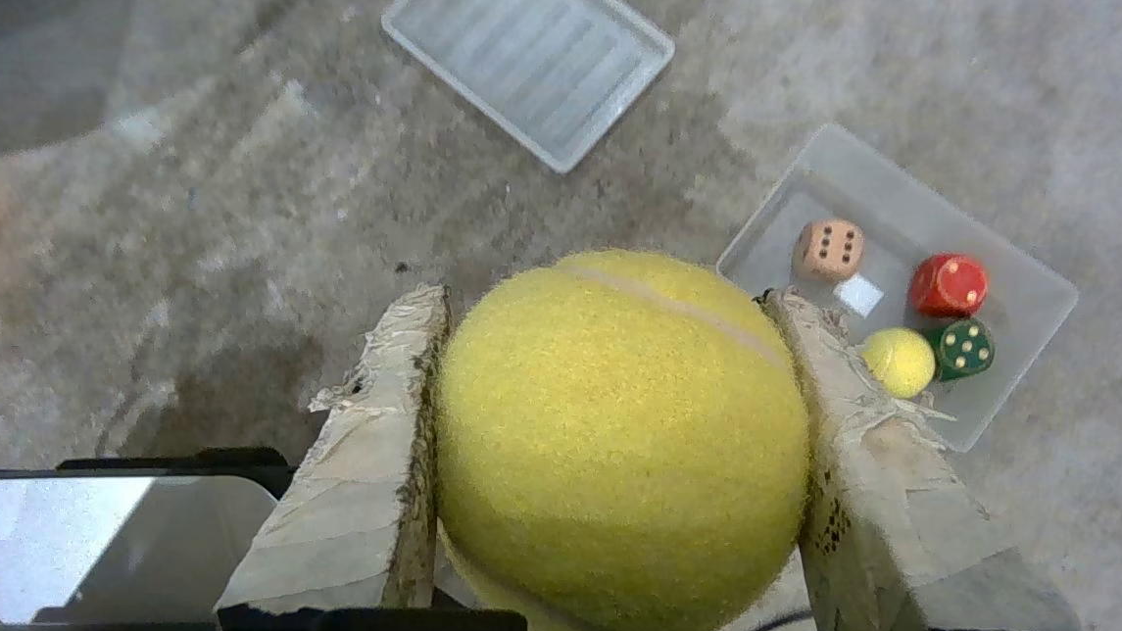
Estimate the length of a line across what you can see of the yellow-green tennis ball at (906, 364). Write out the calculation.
Actual size ≈ 6.1 cm
Endpoints: (879, 331), (924, 387)
Apparent size = √((924 − 879)² + (387 − 331)²) = 72 px
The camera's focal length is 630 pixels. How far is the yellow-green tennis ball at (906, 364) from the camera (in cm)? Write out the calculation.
Depth = focal length × actual size / apparent size = 630 × 6.1 / 72 = 53.4 cm
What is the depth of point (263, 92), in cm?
68.0
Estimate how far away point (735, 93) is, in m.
0.641
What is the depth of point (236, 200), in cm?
66.9
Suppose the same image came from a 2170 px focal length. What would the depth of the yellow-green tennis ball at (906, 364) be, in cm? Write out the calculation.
Depth = focal length × actual size / apparent size = 2170 × 6.1 / 72 = 183.8 cm
